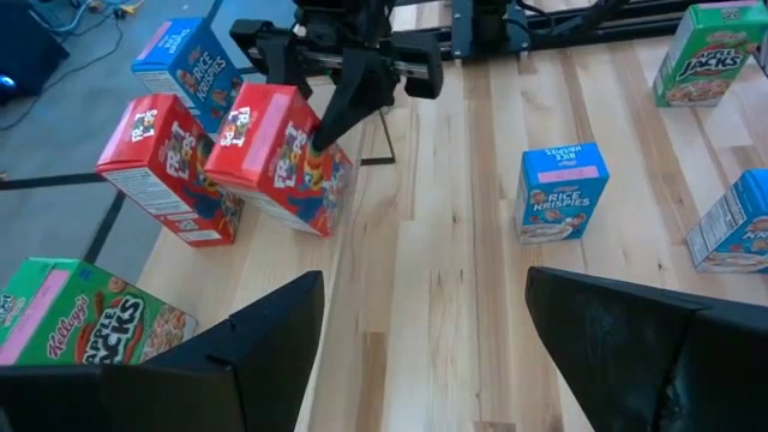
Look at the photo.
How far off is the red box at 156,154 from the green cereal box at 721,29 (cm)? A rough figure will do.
Approx. 59 cm

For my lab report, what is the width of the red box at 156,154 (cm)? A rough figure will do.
Approx. 8 cm

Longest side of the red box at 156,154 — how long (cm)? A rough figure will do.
Approx. 12 cm

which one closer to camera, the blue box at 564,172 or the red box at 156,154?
The red box

